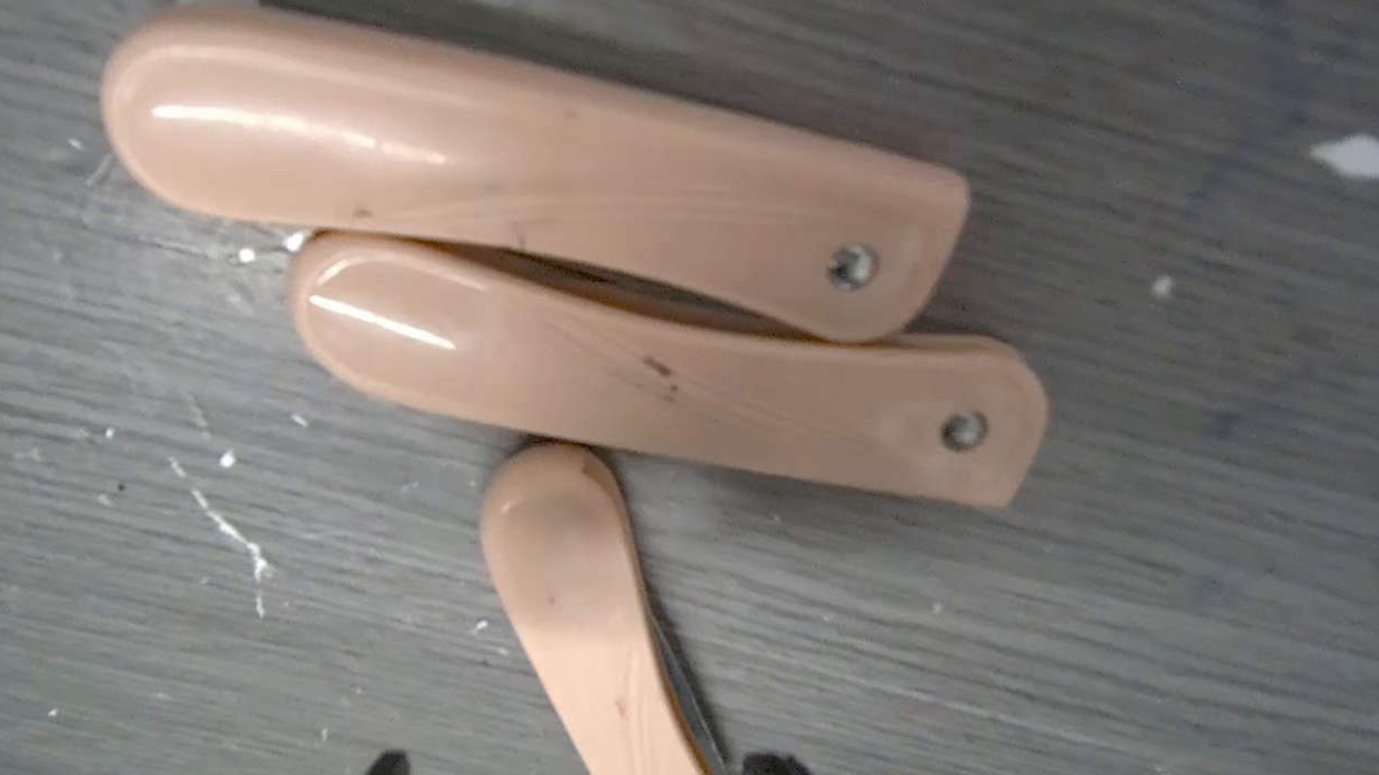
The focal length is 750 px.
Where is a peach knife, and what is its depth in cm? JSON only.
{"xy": [290, 119], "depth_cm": 8.1}
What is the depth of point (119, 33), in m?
0.09
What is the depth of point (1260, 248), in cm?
9.0
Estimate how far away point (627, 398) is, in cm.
9.7
